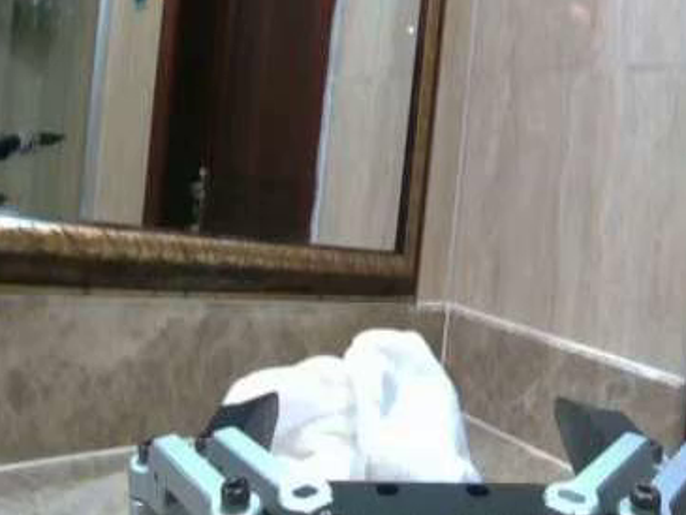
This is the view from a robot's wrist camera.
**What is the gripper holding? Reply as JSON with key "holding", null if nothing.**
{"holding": null}

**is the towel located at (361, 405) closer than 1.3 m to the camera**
yes

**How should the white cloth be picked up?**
Close the jaws around a raised fold of the cloth and lift it slowly.

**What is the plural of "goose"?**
geese

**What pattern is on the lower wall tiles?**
mottled brown, like marble

